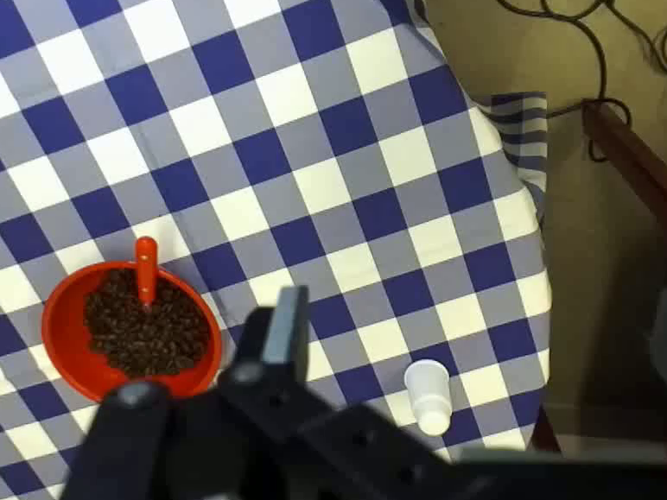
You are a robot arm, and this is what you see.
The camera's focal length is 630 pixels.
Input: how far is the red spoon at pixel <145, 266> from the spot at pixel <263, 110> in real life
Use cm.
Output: 16.4
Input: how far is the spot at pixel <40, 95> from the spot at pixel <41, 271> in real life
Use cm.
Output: 17.2
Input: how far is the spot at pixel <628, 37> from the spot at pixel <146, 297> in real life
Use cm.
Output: 101.0
